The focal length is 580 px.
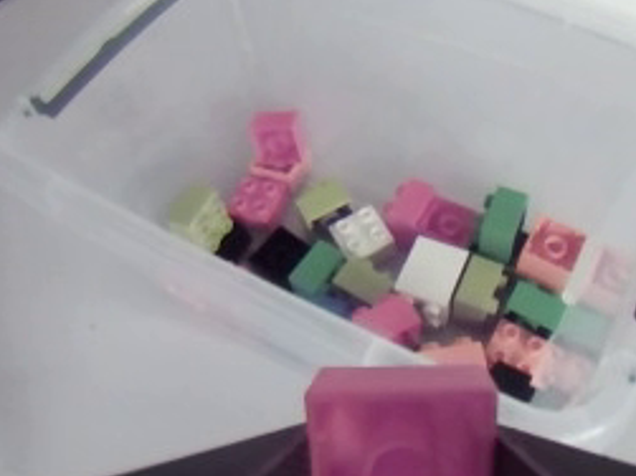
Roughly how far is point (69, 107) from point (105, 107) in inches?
0.93

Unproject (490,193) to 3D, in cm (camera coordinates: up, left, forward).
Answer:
(2.6, -9.8, 31.9)

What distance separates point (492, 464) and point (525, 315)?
230 mm

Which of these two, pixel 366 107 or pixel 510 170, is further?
pixel 366 107

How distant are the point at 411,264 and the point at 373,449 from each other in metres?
0.245

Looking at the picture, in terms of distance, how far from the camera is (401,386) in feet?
0.284

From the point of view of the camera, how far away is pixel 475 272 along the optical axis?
0.315m

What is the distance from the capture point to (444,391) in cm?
8.4

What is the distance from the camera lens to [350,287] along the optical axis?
325 millimetres

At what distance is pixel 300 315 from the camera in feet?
0.536

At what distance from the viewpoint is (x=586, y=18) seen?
8.71 inches

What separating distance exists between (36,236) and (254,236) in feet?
0.656

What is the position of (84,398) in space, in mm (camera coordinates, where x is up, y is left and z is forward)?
(-103, 159, 354)

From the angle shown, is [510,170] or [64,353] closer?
[510,170]

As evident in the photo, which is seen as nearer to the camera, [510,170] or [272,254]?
[510,170]

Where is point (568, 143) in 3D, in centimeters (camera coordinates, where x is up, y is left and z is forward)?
(5.1, -12.7, 27.3)

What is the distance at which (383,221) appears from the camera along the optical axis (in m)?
0.357

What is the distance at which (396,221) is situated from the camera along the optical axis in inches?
13.74

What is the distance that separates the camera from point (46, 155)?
26.5cm

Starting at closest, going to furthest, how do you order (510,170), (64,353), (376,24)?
(376,24)
(510,170)
(64,353)

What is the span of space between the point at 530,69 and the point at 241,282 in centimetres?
17.8

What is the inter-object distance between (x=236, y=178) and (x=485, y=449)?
33.6cm

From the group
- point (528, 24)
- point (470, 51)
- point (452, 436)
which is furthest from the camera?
point (470, 51)
